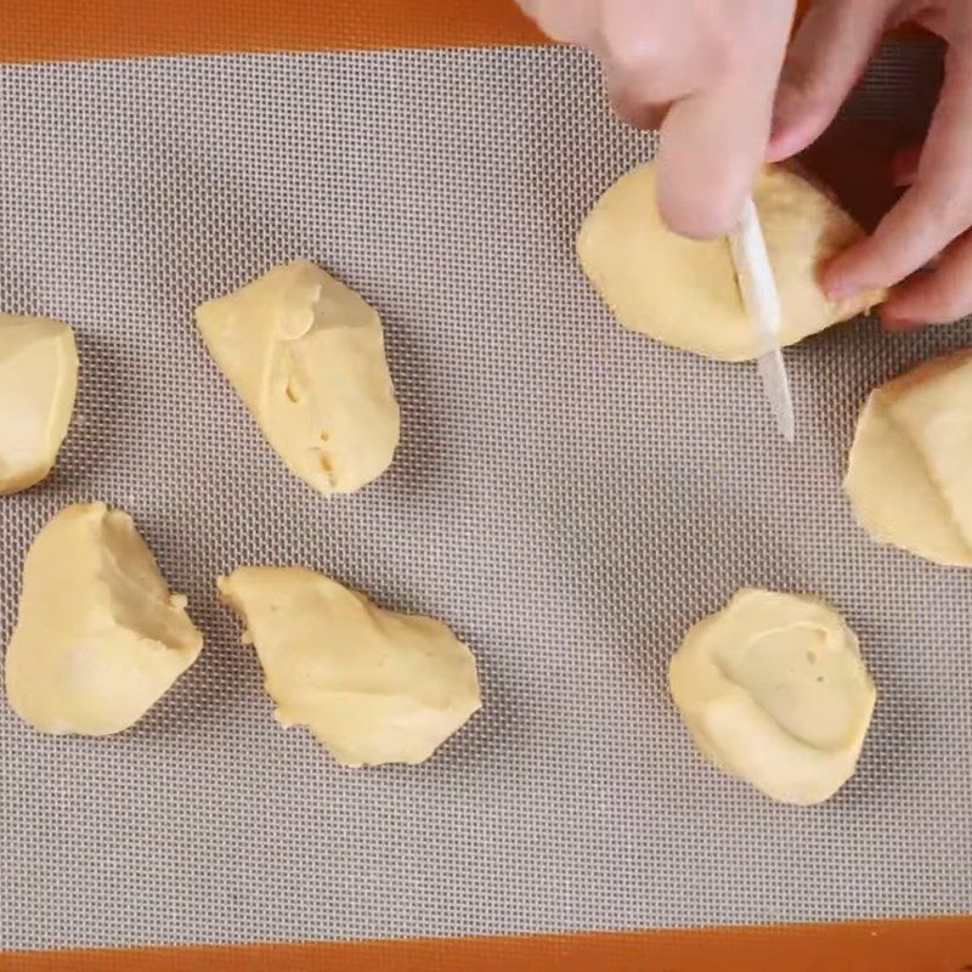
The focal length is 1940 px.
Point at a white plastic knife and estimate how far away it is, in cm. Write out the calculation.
Pixel: (763, 312)
Endpoints: (746, 198), (787, 441)
Size in pixels = √((787 - 746)² + (441 - 198)²) = 246 px
Actual size ≈ 5.0 cm
Distance from the camera = focal length · actual size / size in pixels = 1940 · 5.0 / 246 = 39.4 cm
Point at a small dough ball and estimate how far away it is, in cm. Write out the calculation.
Pixel: (706, 272)
Endpoints: (582, 263), (881, 294)
Size in pixels = √((881 - 582)² + (294 - 263)²) = 301 px
Actual size ≈ 6.2 cm
Distance from the camera = focal length · actual size / size in pixels = 1940 · 6.2 / 301 = 40.0 cm
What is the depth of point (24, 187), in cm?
41.9
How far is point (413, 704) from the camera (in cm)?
40.5
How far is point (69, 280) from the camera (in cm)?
42.0
